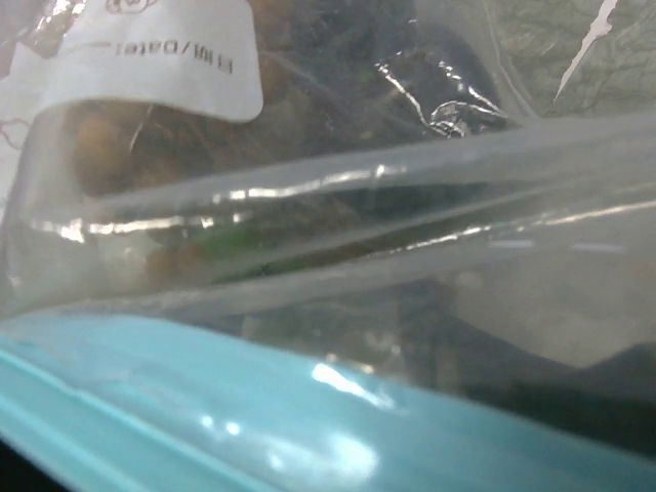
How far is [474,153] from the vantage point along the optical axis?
0.481 feet

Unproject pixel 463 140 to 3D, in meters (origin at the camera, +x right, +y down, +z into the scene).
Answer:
(0.049, -0.039, 0.153)

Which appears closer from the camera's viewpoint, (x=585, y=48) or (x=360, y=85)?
(x=585, y=48)

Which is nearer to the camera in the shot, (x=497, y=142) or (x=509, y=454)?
(x=509, y=454)

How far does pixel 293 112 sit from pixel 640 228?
0.501 feet

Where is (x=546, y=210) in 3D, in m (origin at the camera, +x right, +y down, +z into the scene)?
(0.072, -0.011, 0.137)

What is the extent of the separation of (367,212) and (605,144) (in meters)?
0.088

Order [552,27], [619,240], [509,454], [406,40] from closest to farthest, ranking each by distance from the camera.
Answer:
[509,454], [619,240], [552,27], [406,40]

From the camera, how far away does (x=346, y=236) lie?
173mm

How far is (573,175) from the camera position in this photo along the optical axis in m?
0.136

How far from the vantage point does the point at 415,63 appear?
169mm

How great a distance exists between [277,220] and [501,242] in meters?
0.096

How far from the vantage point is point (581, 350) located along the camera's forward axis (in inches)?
5.12

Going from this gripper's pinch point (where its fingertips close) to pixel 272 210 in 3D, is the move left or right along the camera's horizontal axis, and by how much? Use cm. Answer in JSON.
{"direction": "left", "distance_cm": 2.6}

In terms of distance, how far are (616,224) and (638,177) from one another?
1.7 centimetres

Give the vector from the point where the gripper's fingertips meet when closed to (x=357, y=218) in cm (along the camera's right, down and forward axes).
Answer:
(1.2, -2.7, 2.3)

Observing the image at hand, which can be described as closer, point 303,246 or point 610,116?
point 610,116

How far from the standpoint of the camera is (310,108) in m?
0.198

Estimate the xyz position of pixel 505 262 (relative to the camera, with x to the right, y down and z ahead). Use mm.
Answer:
(60, 7, 141)

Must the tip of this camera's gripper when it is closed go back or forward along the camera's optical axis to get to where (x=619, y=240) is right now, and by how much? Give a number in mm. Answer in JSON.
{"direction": "back", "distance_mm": 19}

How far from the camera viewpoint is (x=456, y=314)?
146 mm

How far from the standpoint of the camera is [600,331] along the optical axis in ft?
0.423

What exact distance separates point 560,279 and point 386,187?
7.3 cm

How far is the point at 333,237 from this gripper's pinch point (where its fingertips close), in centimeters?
3.2

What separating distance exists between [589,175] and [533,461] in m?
0.115

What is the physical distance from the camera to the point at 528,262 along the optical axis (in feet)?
0.456

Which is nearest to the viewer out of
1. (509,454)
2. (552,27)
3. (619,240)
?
(509,454)
